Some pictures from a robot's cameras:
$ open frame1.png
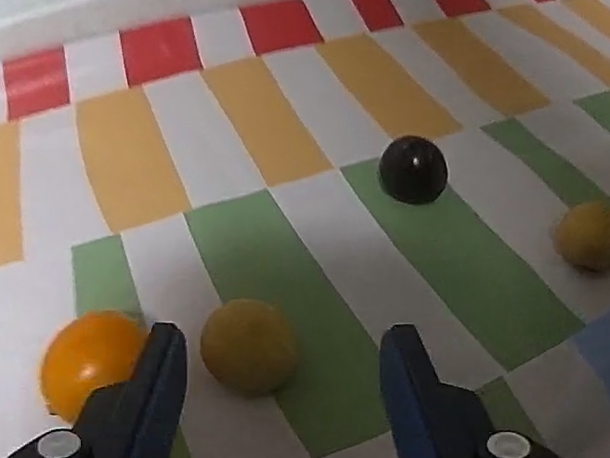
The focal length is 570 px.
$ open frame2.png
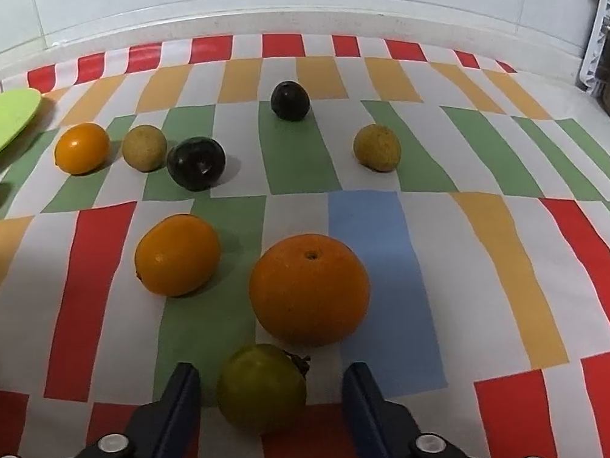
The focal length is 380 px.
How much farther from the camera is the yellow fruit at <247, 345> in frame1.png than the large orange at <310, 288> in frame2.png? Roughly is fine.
43 millimeters
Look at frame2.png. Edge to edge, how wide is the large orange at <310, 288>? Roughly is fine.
40 millimeters
